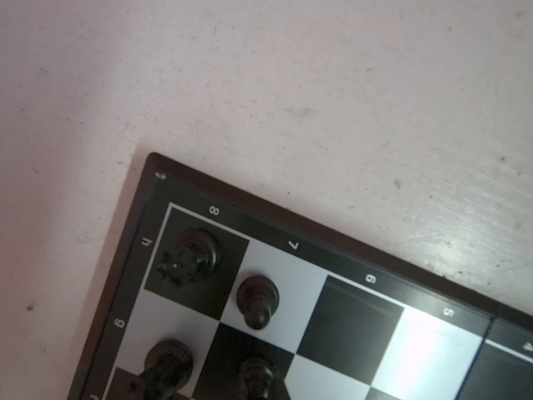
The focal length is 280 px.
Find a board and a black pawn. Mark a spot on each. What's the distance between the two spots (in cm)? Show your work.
Board: pixel (445, 394), depth ~ 10.9 cm
Black pawn: pixel (258, 295), depth ~ 9.7 cm
Difference across the image ~ 8.2 cm
Depth difference = 10.9 - 9.7 = 1.2 cm
Distance = sqrt(difference across the image**2 + depth difference**2) = sqrt(8.2**2 + 1.2**2) = 8.3 cm
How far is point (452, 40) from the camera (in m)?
0.113
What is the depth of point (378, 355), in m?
0.108
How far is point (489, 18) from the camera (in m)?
0.112
